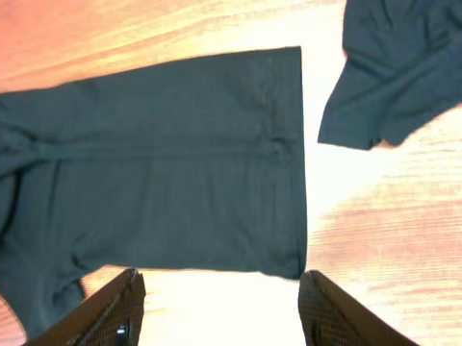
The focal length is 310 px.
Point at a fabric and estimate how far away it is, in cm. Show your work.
Location: (132, 169)
Endpoints: (117, 74), (152, 268)
Size in the image = √((152 − 117)² + (268 − 74)²) = 197 px
True size ≈ 30.1 cm
Depth = focal length × true size ÷ size in the image = 310 × 30.1 ÷ 197 = 47.4 cm
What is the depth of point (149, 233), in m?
0.463
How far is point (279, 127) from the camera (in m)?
0.419
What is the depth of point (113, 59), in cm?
48.7
